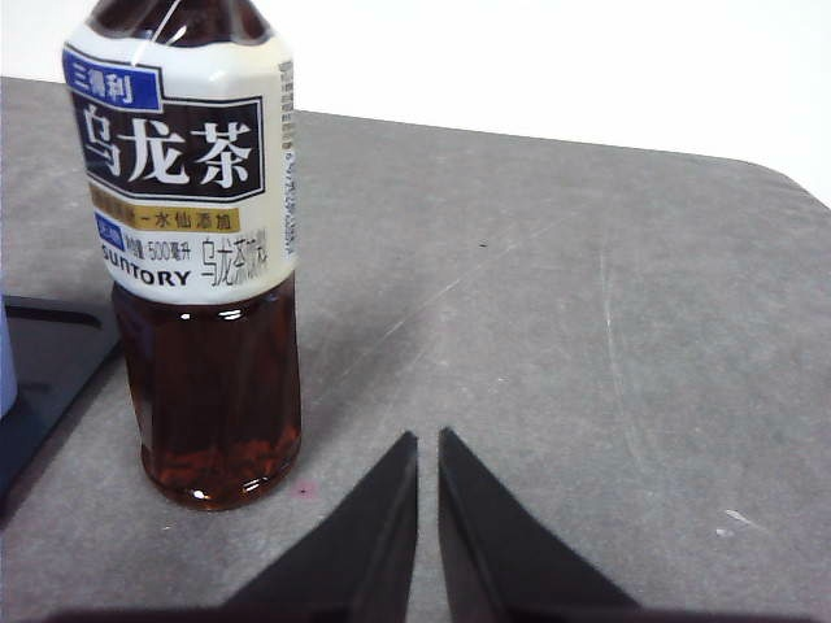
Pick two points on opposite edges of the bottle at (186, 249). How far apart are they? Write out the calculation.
Real span ≈ 5.7 cm
Edges: (107, 265), (294, 228)
Span in pixels = √((294 - 107)² + (265 - 228)²) = 191 px
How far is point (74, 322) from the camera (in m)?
0.314
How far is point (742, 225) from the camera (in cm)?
54.8
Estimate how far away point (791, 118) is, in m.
0.665
